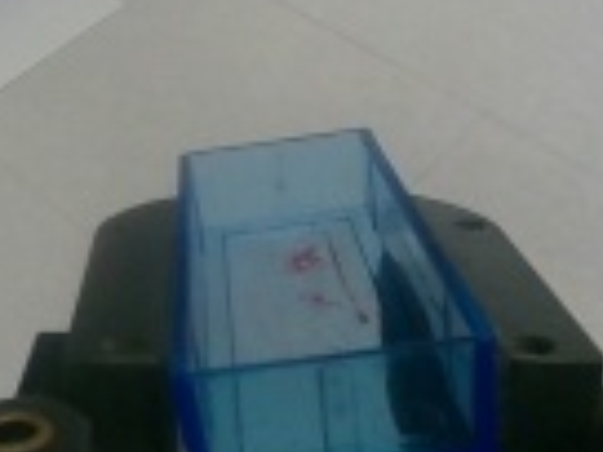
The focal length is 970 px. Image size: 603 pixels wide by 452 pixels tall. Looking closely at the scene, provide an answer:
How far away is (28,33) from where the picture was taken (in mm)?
274

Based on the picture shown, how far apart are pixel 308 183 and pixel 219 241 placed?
0.017m

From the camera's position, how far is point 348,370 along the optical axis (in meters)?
0.074

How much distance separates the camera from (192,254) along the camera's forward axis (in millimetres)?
104

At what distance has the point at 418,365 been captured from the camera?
0.075 m

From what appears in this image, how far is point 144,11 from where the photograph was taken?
0.279 m

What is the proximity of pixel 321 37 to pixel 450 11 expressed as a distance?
0.121 ft

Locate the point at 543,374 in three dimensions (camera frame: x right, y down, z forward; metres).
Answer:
(0.018, 0.011, 0.075)

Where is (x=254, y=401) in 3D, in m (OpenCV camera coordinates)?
(-0.004, 0.013, 0.074)

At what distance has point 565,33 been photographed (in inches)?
10.51

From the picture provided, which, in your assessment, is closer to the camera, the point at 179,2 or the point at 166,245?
the point at 166,245

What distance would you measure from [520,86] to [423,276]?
0.179 meters

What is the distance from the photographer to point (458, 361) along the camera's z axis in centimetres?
7.5

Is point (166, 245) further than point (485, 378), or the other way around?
point (166, 245)

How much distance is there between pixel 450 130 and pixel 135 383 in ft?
0.600

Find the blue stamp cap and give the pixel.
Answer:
[325,303]

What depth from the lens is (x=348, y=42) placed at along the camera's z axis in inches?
10.53

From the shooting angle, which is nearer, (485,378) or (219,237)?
(485,378)
